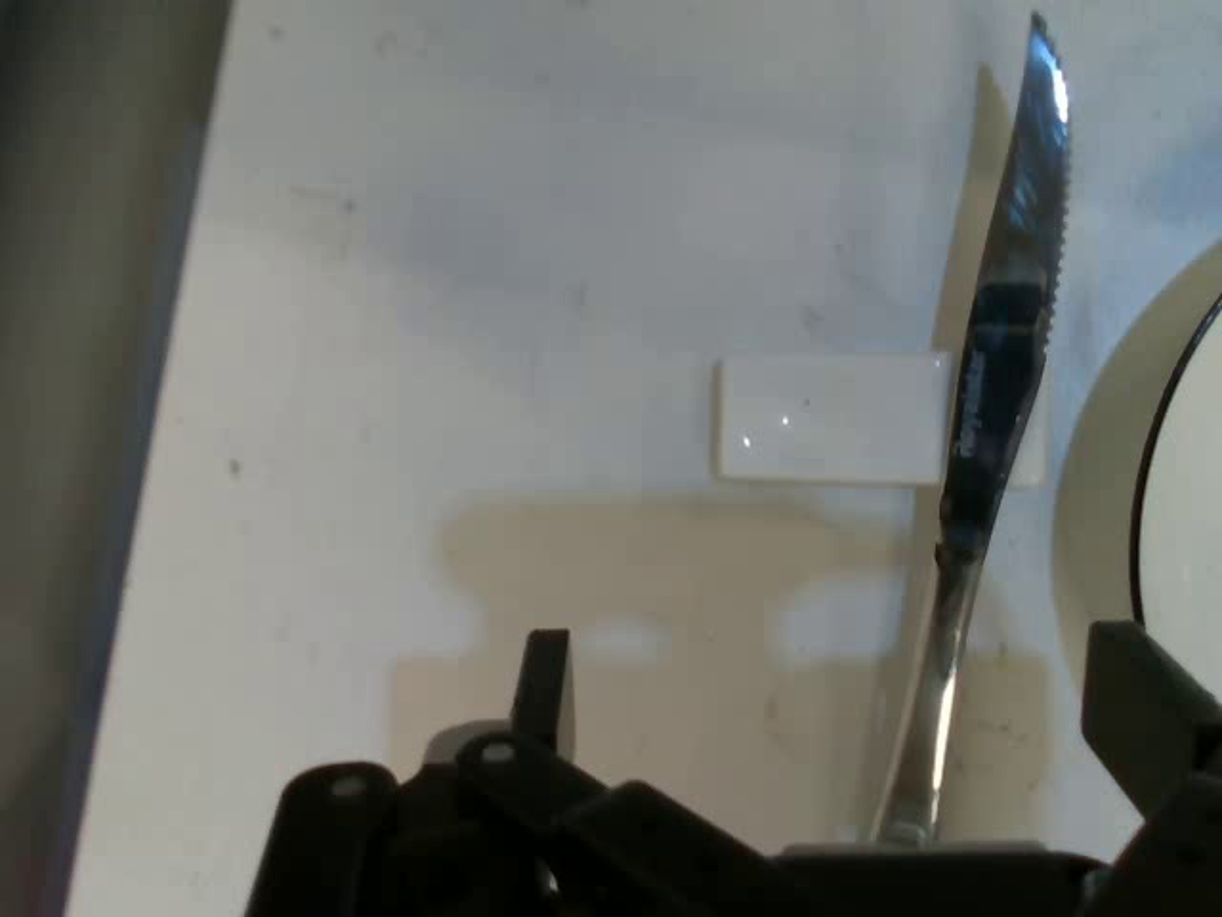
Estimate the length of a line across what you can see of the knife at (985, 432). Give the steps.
Real span ≈ 1.6 cm
Edge pixels: (951, 426), (1022, 440)
Span in pixels = √((1022 - 951)² + (440 - 426)²) = 72 px
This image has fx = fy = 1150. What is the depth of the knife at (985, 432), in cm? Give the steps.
Distance from the camera = focal length · real span / span in pixels = 1150 · 1.6 / 72 = 25.6 cm
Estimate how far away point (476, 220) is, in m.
0.304
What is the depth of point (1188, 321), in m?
0.265
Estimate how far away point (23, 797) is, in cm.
34.3
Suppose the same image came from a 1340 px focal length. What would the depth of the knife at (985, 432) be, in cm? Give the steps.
Distance from the camera = focal length · real span / span in pixels = 1340 · 1.6 / 72 = 29.8 cm
